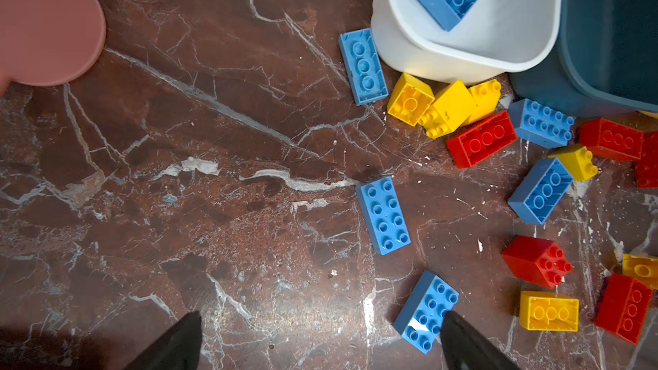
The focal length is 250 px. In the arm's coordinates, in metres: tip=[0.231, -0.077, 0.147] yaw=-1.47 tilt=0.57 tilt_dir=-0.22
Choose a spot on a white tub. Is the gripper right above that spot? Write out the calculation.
White tub: at (504, 37)
Going straight down, the gripper lands at: (290, 253)
Offset right in the image ≈ 0.213 m
Offset up in the image ≈ 0.203 m
Image right, in the arm's axes = (cos(yaw), sin(yaw)) = (cos(-1.47), sin(-1.47)) = (0.101, -0.995)
Image up, in the arm's axes = (-sin(yaw), cos(yaw)) = (0.995, 0.101)
Move = offset right × image right + offset up × image up = 0.213 × (0.101, -0.995) + 0.203 × (0.995, 0.101) = (0.223, -0.191) m
Goal = tip + move = (0.231, -0.077) + (0.223, -0.191) = (0.454, -0.268) m
Distance to move = √(0.223² + (-0.191)²) = 0.294 m
Lined up (within 0.02 m)? 0.294 ≥ 0.02, so no
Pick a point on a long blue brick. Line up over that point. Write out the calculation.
Long blue brick: at (540, 191)
Going straight down, the gripper lands at: (290, 253)
Offset right in the image ≈ 0.264 m
Offset up in the image ≈ 0.057 m
Image right, in the arm's axes = (cos(yaw), sin(yaw)) = (cos(-1.47), sin(-1.47)) = (0.101, -0.995)
Image up, in the arm's axes = (-sin(yaw), cos(yaw)) = (0.995, 0.101)
Move = offset right × image right + offset up × image up = 0.264 × (0.101, -0.995) + 0.057 × (0.995, 0.101) = (0.083, -0.257) m
Goal = tip + move = (0.231, -0.077) + (0.083, -0.257) = (0.314, -0.334) m
Distance to move = √(0.083² + (-0.257)²) = 0.270 m
Lined up already (within 0.02 m)? 0.270 ≥ 0.02, so no
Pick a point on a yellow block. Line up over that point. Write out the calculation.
Yellow block: at (548, 310)
Going straight down, the gripper lands at: (290, 253)
Offset right in the image ≈ 0.274 m
Offset up in the image ≈ -0.063 m
Image right, in the arm's axes = (cos(yaw), sin(yaw)) = (cos(-1.47), sin(-1.47)) = (0.101, -0.995)
Image up, in the arm's axes = (-sin(yaw), cos(yaw)) = (0.995, 0.101)
Move = offset right × image right + offset up × image up = 0.274 × (0.101, -0.995) + (-0.063) × (0.995, 0.101) = (-0.035, -0.279) m
Goal = tip + move = (0.231, -0.077) + (-0.035, -0.279) = (0.196, -0.356) m
Distance to move = √((-0.035)² + (-0.279)²) = 0.281 m
Lined up already (within 0.02 m)? 0.281 ≥ 0.02, so no
